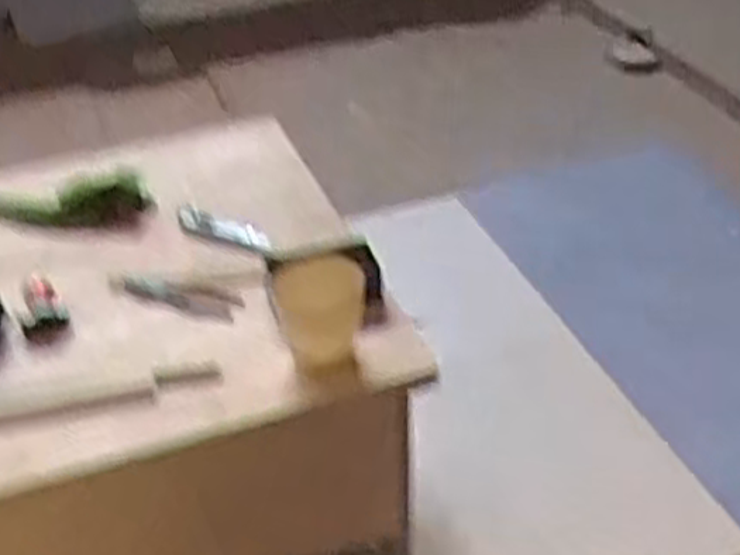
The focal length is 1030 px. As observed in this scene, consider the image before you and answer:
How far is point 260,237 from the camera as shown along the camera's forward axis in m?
1.741

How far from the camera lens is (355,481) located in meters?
1.562

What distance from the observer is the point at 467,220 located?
107.63 inches

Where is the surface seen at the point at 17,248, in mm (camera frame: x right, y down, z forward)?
(-569, -47, 1660)

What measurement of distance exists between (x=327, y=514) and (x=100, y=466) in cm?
35.3

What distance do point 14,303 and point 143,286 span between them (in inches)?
7.74

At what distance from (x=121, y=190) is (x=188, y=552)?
65.5 cm

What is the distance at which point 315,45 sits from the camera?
261.0 cm

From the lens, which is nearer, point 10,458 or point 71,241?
point 10,458

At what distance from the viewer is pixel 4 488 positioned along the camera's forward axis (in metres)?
1.447

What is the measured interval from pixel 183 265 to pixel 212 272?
5.5cm

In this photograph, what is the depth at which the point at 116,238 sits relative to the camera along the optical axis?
5.680ft

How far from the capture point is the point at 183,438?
1463mm

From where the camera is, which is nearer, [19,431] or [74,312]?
[19,431]

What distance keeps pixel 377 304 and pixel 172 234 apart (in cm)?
41.5

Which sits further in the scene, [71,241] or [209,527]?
[71,241]

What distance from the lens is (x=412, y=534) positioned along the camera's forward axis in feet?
5.496

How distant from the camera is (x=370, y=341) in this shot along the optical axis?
5.026 feet

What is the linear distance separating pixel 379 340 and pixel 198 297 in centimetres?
30.8

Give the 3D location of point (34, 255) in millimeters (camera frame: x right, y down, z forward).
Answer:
(-542, -35, 1660)

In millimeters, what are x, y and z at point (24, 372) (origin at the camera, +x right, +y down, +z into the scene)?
(-528, 145, 1571)
